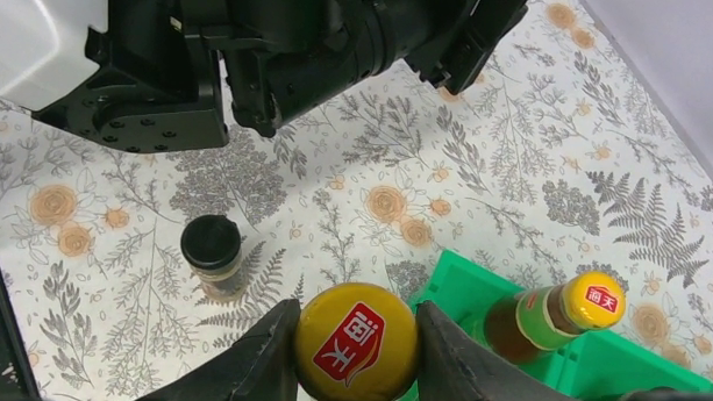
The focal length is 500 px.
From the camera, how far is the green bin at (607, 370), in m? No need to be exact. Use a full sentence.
Measured from the camera, the green bin at (607, 370) is 0.43 m away.
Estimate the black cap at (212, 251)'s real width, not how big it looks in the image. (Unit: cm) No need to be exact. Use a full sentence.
The span of the black cap at (212, 251) from edge to edge is 4 cm.
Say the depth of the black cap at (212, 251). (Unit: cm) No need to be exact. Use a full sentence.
The black cap at (212, 251) sits 35 cm from the camera.
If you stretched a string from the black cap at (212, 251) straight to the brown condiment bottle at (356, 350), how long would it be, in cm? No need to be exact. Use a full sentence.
The estimated distance from the brown condiment bottle at (356, 350) to the black cap at (212, 251) is 25 cm.
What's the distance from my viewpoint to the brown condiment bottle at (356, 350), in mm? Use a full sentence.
The brown condiment bottle at (356, 350) sits 123 mm from the camera.
